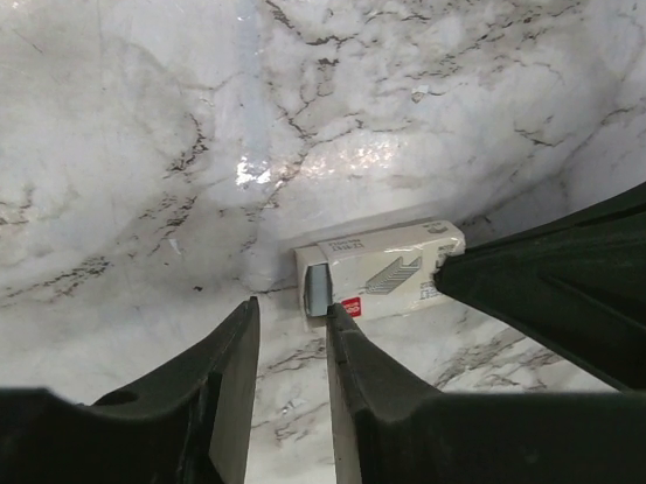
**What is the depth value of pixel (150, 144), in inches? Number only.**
5.5

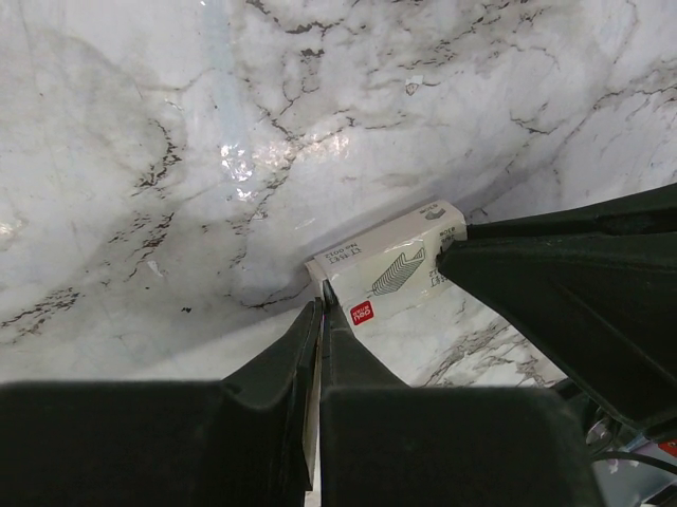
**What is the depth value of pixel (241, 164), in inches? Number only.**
4.9

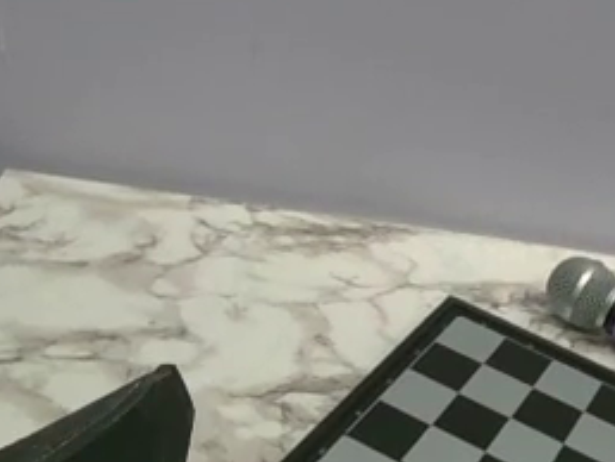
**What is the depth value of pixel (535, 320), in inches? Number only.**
26.2

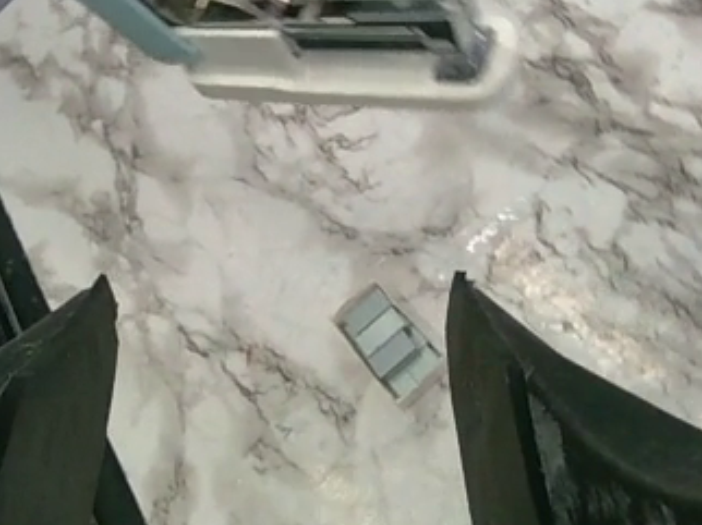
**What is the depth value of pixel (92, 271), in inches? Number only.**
20.8

